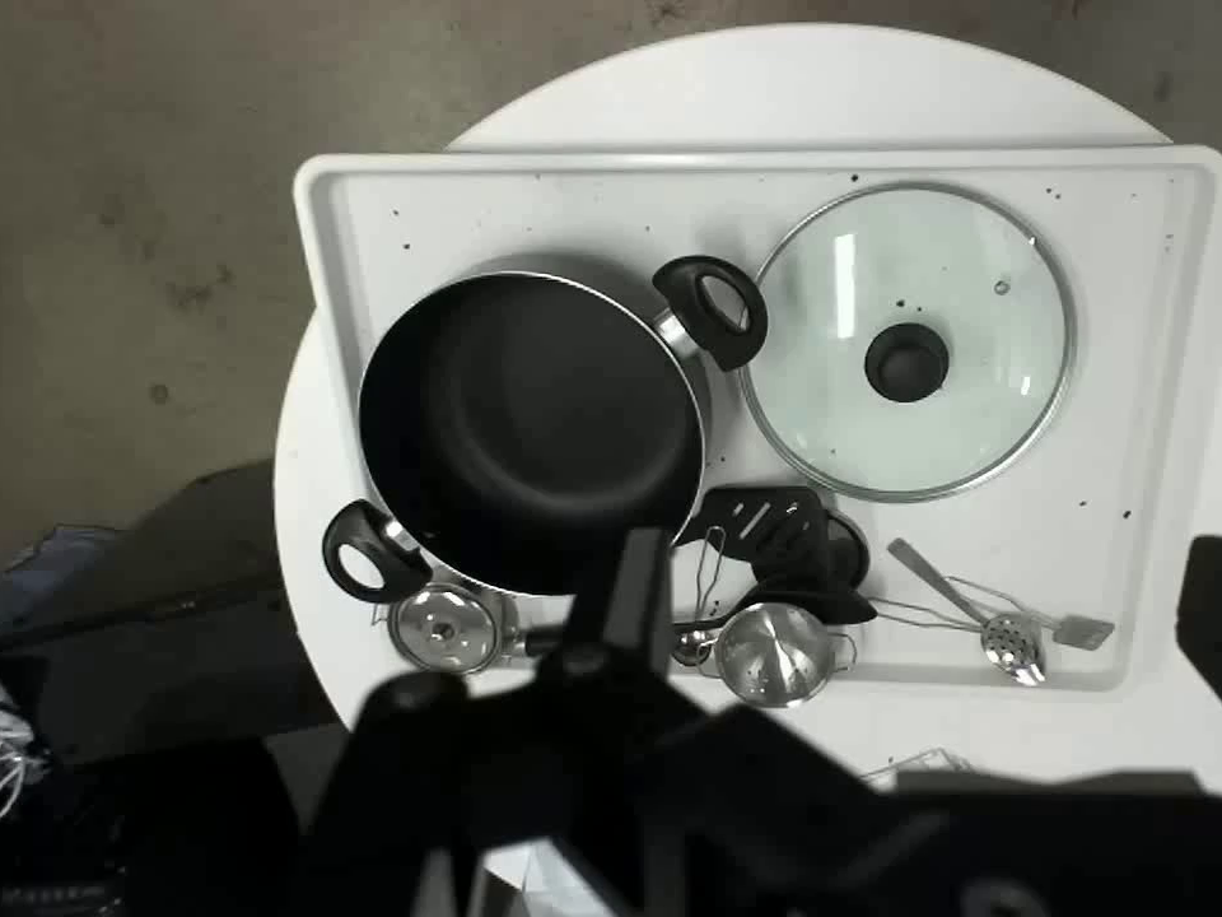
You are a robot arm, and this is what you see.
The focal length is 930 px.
How wide should I open the fingers to get around the dark round knob at (906, 358)?

About 6 centimeters.

